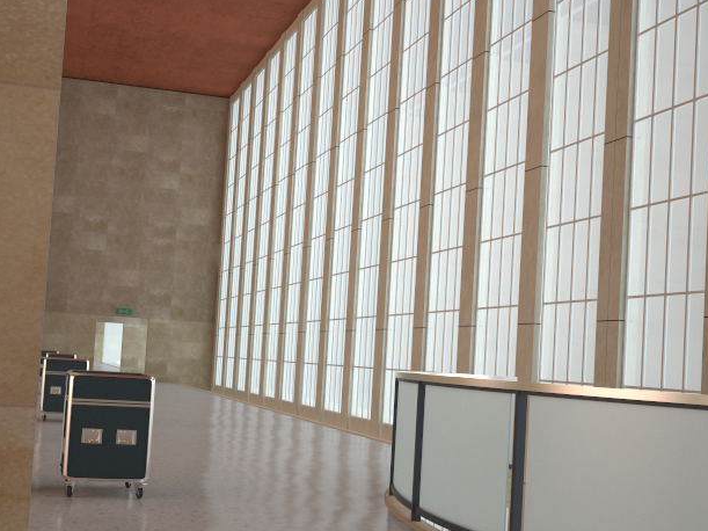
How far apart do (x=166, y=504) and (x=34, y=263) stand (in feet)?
21.1

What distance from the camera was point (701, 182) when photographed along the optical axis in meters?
17.7

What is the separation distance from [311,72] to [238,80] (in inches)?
590

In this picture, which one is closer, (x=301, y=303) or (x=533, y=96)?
(x=533, y=96)

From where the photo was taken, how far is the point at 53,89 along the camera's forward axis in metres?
6.65

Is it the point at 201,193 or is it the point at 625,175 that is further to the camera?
the point at 201,193

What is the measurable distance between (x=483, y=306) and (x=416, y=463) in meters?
13.7

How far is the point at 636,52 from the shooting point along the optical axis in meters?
20.0

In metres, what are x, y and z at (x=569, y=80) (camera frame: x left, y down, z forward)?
(-4.63, -3.97, 22.47)

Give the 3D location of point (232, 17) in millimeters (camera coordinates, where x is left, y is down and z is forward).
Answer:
(5627, -11399, 47549)

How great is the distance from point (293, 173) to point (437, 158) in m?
16.7

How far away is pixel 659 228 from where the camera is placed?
61.6 ft

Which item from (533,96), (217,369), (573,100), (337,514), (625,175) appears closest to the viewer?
(337,514)

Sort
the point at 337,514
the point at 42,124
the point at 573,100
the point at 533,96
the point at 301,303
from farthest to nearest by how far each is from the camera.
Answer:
the point at 301,303
the point at 533,96
the point at 573,100
the point at 337,514
the point at 42,124

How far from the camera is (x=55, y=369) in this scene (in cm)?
2419

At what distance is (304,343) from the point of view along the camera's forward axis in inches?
1632

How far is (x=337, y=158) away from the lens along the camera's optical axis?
38.9 meters

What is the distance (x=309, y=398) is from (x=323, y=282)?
15.4ft

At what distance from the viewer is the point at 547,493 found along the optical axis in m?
9.48

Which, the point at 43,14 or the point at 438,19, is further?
the point at 438,19

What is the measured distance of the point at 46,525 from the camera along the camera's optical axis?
1033 cm

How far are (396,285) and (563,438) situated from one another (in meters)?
22.3

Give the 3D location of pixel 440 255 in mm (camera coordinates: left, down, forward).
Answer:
(-2396, -265, 28523)
